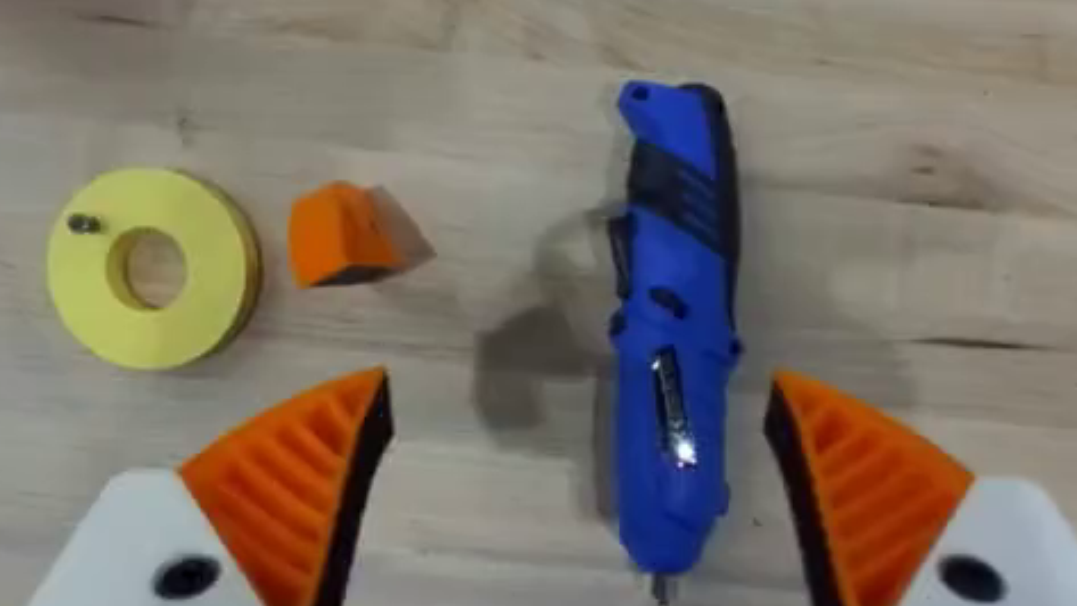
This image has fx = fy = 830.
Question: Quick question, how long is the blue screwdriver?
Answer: roughly 20.2 cm

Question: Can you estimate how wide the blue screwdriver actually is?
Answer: roughly 5.3 cm

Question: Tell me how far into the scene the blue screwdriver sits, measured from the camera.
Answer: roughly 33.9 cm

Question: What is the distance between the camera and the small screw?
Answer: roughly 36.4 cm

